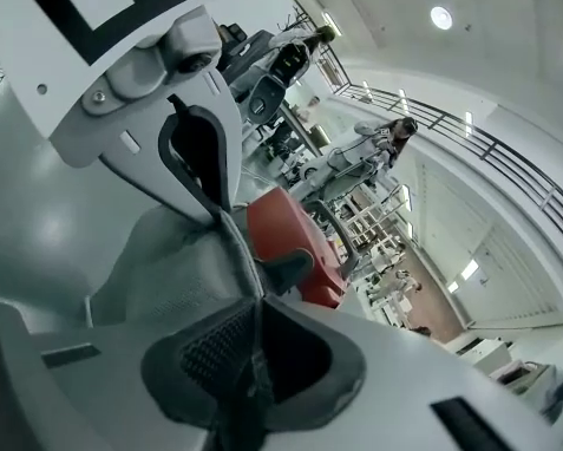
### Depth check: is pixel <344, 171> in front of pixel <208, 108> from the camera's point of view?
No

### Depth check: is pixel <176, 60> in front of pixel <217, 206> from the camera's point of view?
Yes

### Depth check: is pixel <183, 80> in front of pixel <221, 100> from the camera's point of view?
Yes

